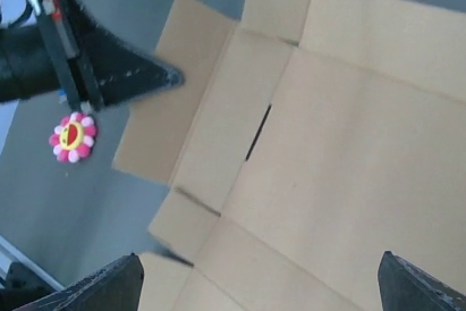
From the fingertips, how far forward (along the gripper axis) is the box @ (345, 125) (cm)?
22.8 cm

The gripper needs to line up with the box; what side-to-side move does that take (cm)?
Right 7.1 cm

